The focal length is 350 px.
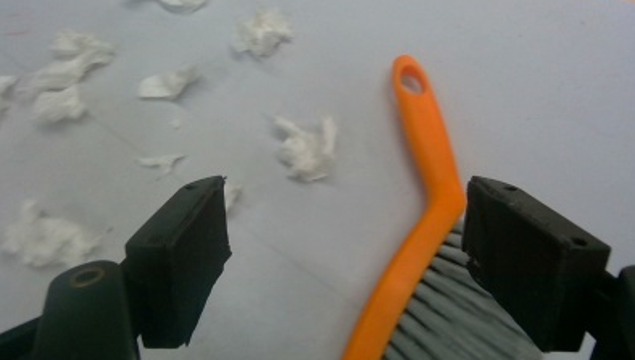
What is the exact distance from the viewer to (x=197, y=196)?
0.281 ft

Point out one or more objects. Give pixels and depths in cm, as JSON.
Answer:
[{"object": "orange brush", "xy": [427, 188], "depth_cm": 19.8}]

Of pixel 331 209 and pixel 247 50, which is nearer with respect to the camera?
pixel 331 209

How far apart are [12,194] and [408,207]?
9.64 inches

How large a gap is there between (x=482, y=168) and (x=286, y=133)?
12.3 cm

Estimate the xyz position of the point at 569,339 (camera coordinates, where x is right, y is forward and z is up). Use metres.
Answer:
(0.050, 0.070, -0.032)

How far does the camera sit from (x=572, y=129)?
0.723 ft

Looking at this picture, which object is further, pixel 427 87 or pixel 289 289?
pixel 427 87

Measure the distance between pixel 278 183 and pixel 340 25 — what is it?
0.138 m

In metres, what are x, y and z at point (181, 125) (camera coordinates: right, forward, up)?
(-0.091, 0.232, 0.037)

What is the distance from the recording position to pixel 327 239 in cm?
19.6

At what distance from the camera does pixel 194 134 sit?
0.750 feet

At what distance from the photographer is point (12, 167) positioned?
0.225 m

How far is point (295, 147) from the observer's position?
0.697 feet

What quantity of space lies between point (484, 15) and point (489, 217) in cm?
23.9

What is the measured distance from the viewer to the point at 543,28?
0.258 meters

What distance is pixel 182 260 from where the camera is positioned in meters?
0.071

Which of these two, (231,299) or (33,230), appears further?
(33,230)
